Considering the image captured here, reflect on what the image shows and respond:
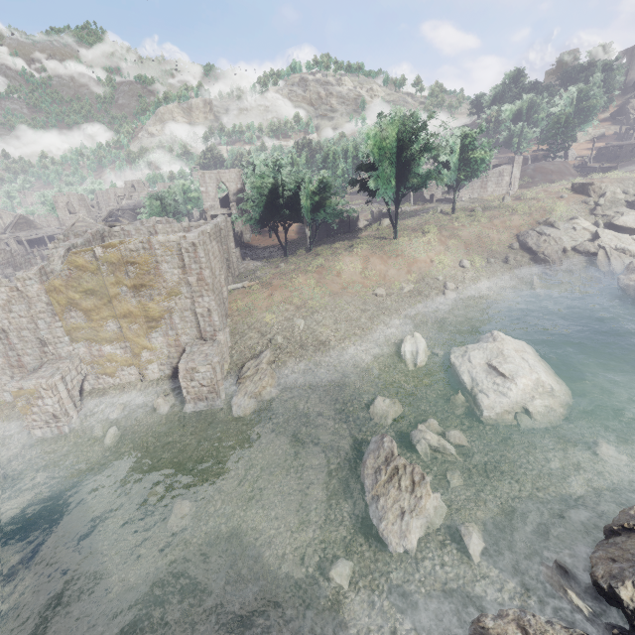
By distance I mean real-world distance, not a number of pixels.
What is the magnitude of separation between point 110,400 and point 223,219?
18.6 metres

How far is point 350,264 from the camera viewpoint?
32.0m

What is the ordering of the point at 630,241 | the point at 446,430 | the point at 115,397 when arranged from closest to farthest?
the point at 446,430 < the point at 115,397 < the point at 630,241

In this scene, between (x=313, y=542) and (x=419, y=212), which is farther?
(x=419, y=212)

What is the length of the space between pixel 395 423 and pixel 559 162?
58904 mm

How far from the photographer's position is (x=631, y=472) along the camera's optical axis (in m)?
13.5

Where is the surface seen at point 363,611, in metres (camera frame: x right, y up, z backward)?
(1.47, -9.35, -10.09)

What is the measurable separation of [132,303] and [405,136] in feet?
90.7

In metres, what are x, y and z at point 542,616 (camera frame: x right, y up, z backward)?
(6.54, -8.71, -9.24)

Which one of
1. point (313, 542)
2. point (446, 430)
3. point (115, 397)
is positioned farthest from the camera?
point (115, 397)

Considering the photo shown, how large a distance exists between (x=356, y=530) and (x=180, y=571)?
6.99m

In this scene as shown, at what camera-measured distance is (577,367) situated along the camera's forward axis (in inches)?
802

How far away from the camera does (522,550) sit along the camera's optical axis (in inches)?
436

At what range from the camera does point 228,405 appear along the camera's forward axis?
19.8m

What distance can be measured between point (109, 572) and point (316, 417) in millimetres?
10859

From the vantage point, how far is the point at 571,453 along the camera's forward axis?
14.6 meters

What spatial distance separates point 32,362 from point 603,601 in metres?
29.9

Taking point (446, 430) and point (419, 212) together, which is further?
point (419, 212)

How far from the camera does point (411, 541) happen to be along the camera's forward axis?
11133mm

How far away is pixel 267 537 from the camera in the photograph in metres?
12.8

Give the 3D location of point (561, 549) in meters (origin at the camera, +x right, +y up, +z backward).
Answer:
(8.35, -7.94, -10.88)

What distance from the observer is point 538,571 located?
34.0 ft

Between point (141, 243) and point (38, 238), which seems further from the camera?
point (38, 238)
